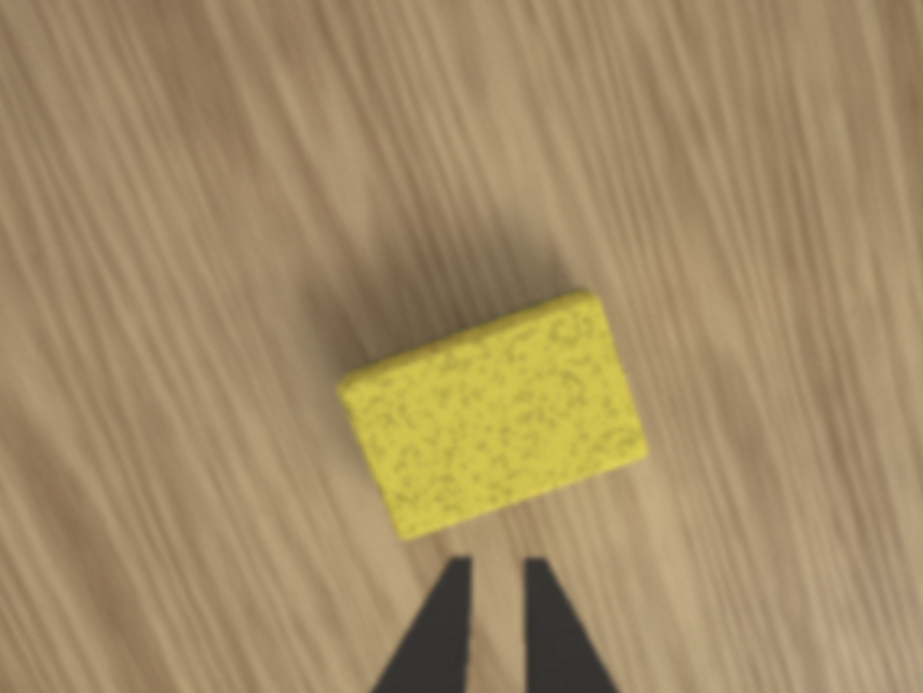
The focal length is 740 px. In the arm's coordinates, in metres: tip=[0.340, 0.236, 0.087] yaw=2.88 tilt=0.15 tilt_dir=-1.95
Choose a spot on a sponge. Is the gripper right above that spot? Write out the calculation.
Sponge: at (493, 412)
Spot straight below the gripper: (495, 439)
Offset right in the image ≈ -0.001 m
Offset up in the image ≈ 0.009 m
Image right, in the arm's axes = (cos(yaw), sin(yaw)) = (cos(2.88), sin(2.88)) = (-0.966, 0.259)
Image up, in the arm's axes = (-sin(yaw), cos(yaw)) = (-0.259, -0.966)
Move = offset right × image right + offset up × image up = -0.001 × (-0.966, 0.259) + 0.009 × (-0.259, -0.966) = (-0.001, -0.009) m
New position = tip + move = (0.340, 0.236) + (-0.001, -0.009) = (0.339, 0.227) m
Distance to move = √((-0.001)² + (-0.009)²) = 0.009 m
Lined up (within 0.02 m)? 0.009 < 0.02, so yes
